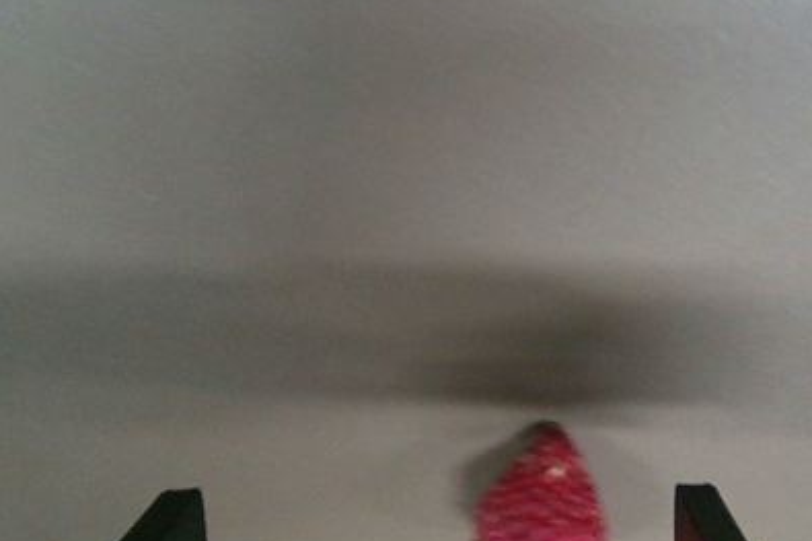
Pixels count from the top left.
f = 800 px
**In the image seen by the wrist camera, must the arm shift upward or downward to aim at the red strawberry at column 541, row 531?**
Down.

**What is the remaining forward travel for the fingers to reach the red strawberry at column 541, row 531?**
About 0.6 inches.

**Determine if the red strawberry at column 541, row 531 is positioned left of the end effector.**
No.

